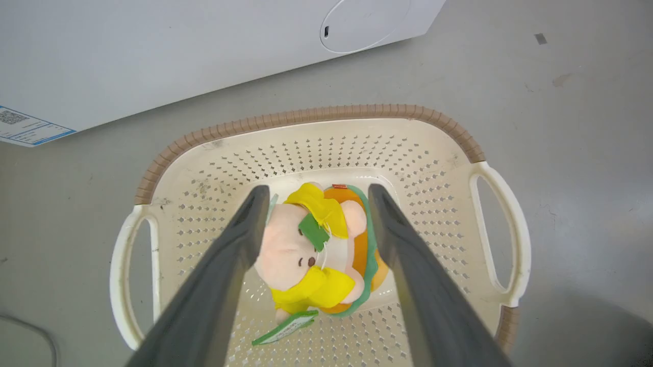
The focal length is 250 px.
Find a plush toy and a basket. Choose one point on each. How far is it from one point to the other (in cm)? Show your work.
Plush toy: at (302, 265), depth ≈ 20.7 cm
Basket: at (395, 146), depth ≈ 26.9 cm
Offset in the image plane ≈ 14.4 cm
Depth offset = 26.9 - 20.7 = 6.2 cm
Straight-line distance = √(offset in the image plane² + depth offset²) = √(14.4² + 6.2²) = 15.7 cm
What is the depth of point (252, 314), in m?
0.304
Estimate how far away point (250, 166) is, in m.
0.300
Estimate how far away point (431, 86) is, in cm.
39.0
